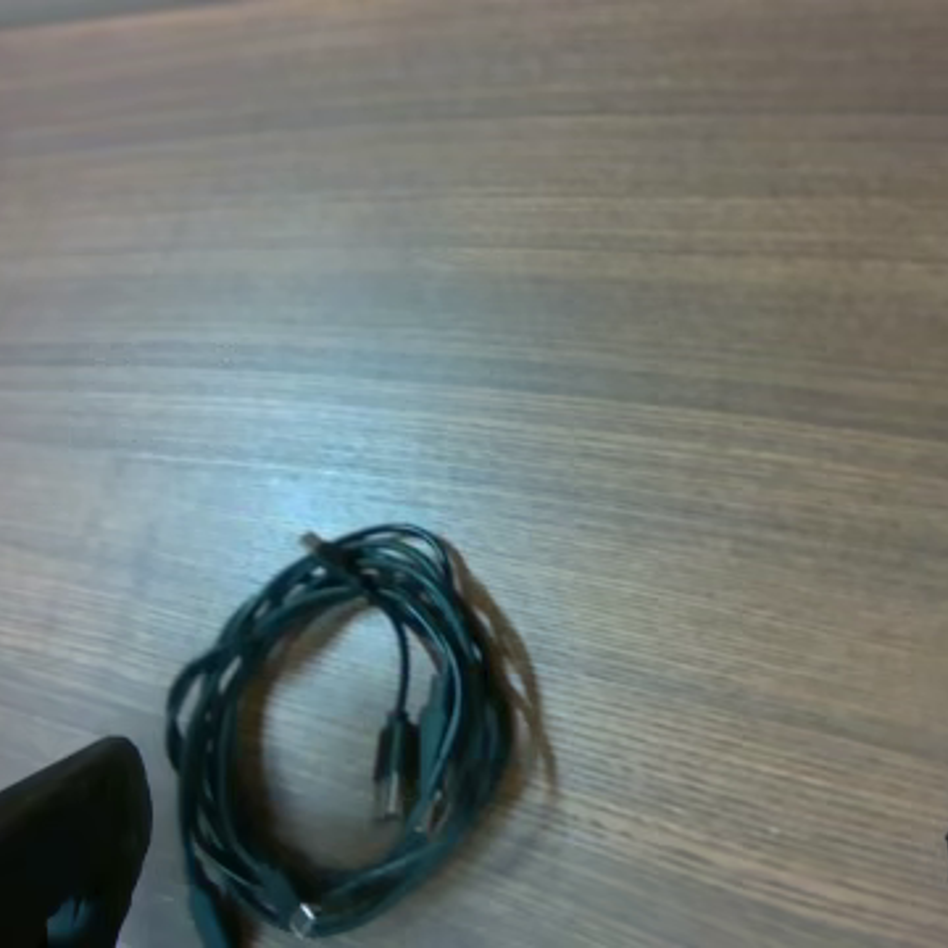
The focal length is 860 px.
Is the target, the small plug at [396, 749], left or right of where the fingers are?
left
how much further does the gripper need to advance to be level with the small plug at [396, 749]
Use centimetres.
14.0
